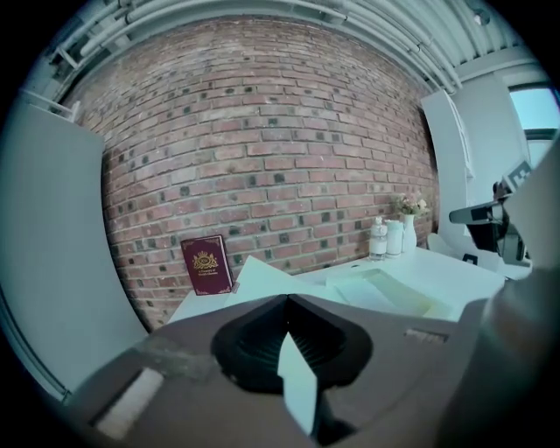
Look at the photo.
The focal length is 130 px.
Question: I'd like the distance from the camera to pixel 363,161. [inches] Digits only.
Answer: 21.6

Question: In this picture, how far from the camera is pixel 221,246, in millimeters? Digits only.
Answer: 428

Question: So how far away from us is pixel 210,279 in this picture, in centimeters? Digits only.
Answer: 43.2

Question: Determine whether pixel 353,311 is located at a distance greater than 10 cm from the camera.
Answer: No.

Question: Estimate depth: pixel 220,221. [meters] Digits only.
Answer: 0.464

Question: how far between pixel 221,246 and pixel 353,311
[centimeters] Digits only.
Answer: 44.3

